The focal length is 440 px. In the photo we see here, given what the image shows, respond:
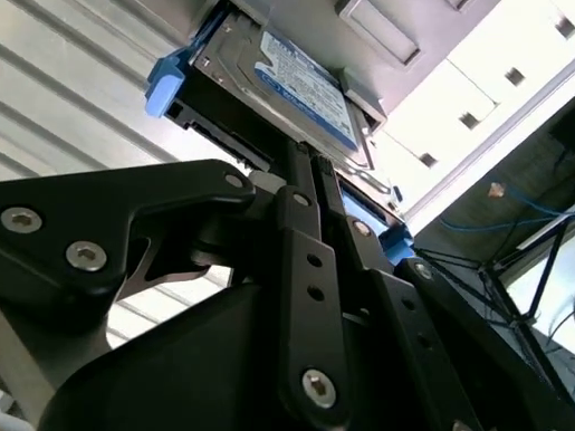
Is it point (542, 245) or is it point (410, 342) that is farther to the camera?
point (542, 245)

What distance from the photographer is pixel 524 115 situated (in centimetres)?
31.5

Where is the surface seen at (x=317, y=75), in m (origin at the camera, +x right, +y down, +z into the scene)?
(0.017, -0.079, 0.248)

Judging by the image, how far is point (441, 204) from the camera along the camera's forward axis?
354 mm

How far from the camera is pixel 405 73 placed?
0.953 feet

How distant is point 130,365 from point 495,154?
12.93 inches

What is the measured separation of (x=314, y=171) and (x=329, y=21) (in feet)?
0.531

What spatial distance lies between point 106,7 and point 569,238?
50.70 inches

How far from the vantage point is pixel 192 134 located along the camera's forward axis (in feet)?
1.055

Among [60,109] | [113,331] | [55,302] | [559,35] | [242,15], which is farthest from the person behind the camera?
[113,331]

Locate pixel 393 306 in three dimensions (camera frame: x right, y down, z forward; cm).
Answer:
(2.1, 1.8, 9.1)

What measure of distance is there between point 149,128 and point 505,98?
0.254 m

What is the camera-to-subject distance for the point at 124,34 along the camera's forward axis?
28.2 cm

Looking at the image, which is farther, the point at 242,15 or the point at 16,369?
the point at 242,15

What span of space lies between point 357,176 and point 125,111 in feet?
0.679

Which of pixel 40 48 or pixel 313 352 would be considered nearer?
pixel 313 352

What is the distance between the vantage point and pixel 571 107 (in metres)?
1.126

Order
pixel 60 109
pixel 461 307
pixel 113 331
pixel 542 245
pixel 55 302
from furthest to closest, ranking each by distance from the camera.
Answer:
pixel 542 245 → pixel 113 331 → pixel 60 109 → pixel 461 307 → pixel 55 302

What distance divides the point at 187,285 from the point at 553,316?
52.45 inches

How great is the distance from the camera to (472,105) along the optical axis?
1.021 ft

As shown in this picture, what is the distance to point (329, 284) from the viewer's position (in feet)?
0.293

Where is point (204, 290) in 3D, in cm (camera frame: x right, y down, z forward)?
(-7.6, 6.9, 40.5)

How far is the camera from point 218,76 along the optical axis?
0.494 feet
